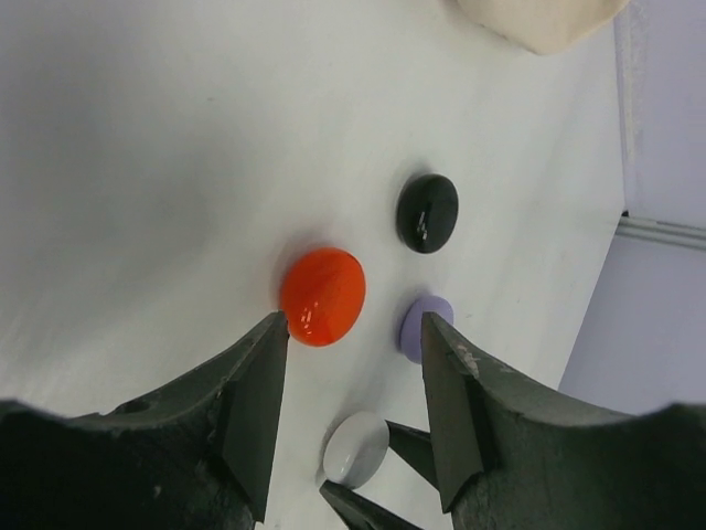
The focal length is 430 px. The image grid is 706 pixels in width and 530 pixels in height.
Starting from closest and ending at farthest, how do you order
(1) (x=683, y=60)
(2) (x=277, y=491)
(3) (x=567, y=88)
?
1. (2) (x=277, y=491)
2. (3) (x=567, y=88)
3. (1) (x=683, y=60)

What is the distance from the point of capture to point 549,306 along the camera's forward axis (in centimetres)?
58.2

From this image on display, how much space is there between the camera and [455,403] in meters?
0.09

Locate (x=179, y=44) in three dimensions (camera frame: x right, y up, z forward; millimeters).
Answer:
(-60, 72, 141)

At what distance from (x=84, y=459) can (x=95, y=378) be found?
4.82 inches

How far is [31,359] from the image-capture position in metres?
0.13

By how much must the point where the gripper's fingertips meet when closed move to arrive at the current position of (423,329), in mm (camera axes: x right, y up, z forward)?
(22, -1, -14)

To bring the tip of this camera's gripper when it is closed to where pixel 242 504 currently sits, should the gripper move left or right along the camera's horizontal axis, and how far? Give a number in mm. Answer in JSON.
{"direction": "left", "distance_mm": 22}

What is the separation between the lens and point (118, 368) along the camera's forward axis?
152 millimetres

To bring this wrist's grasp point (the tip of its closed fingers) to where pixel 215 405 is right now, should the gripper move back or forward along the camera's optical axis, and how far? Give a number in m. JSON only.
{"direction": "back", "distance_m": 0.074}

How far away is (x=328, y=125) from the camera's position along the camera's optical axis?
20.0 centimetres

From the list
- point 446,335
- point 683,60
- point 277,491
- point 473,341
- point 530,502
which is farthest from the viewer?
point 683,60

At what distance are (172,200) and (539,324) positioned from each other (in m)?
0.53

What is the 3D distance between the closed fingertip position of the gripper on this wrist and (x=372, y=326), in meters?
0.12

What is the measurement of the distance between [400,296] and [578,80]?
1.111ft

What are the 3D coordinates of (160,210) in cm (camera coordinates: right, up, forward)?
(-7.0, 1.9, 15.0)

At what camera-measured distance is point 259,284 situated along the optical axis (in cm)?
19.2

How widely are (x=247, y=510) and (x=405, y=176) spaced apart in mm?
200

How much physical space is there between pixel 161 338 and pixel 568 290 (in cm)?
62.0

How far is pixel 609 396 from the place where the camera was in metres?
0.78

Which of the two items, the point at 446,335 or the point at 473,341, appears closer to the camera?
the point at 446,335

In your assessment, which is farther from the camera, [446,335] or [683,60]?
[683,60]

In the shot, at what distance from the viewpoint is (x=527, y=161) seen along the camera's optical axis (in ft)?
1.30

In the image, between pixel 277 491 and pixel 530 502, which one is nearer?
pixel 530 502

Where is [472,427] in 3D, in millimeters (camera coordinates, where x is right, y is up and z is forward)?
(21, -30, 79)

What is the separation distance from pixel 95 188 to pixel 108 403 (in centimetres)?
7.7

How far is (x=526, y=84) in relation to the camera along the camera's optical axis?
354 millimetres
